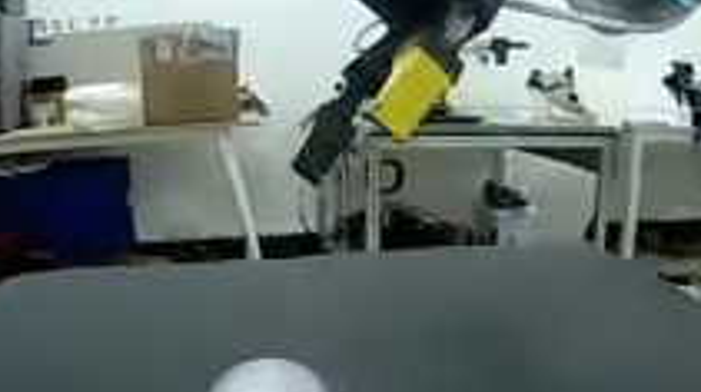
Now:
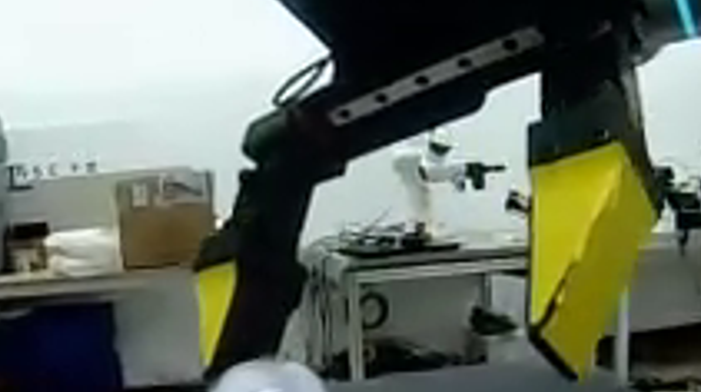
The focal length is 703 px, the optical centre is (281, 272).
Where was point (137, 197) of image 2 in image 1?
[161, 53]
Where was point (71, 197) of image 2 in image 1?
[91, 51]
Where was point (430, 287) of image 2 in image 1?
[447, 157]
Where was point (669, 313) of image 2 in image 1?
[677, 207]
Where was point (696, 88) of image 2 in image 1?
out of view
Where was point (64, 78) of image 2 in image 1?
out of view
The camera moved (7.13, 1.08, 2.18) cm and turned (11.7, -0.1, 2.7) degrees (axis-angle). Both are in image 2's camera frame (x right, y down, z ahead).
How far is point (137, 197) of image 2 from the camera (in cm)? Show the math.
In image 1: (161, 53)
Lens distortion: too large to triangulate
Depth by eye ≈ 248.1 cm
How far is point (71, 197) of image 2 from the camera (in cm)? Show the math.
In image 1: (91, 51)
Lens distortion: too large to triangulate
Depth by eye ≈ 299.8 cm
